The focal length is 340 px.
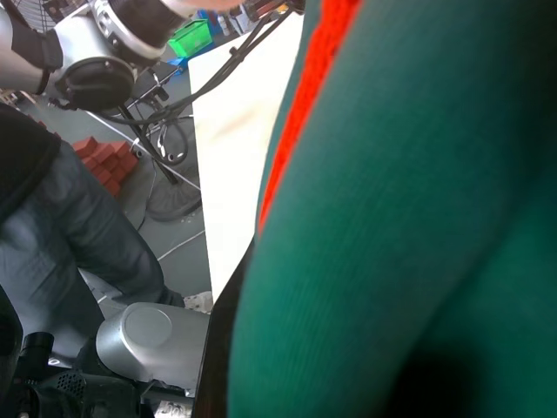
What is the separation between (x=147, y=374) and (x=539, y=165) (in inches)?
15.53

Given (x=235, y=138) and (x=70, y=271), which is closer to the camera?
(x=235, y=138)

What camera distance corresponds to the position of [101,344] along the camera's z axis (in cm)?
36.5

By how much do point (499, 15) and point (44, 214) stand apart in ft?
2.468

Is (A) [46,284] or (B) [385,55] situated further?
(A) [46,284]

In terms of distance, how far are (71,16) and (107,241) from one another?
0.594 metres

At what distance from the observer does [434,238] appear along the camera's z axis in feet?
0.177

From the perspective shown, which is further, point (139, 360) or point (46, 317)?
point (46, 317)

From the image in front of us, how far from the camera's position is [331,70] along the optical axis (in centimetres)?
5.0

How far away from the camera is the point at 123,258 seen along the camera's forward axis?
0.837 metres

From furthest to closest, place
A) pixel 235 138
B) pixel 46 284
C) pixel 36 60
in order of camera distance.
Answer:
pixel 46 284 → pixel 235 138 → pixel 36 60

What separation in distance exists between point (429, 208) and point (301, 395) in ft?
0.116

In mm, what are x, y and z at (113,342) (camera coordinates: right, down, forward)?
(-169, 142, 359)

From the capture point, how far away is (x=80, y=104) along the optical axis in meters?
0.307

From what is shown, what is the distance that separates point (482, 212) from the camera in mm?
53

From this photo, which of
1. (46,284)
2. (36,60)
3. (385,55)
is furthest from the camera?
(46,284)

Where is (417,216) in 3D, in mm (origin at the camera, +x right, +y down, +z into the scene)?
(22, 1, 52)

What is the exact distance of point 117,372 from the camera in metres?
0.357

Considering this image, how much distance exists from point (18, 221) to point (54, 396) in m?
0.457

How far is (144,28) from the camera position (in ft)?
0.924

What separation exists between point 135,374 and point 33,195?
442 millimetres

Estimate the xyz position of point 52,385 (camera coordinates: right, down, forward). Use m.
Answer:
(-0.179, 0.143, 0.275)

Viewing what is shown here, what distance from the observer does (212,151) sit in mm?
420
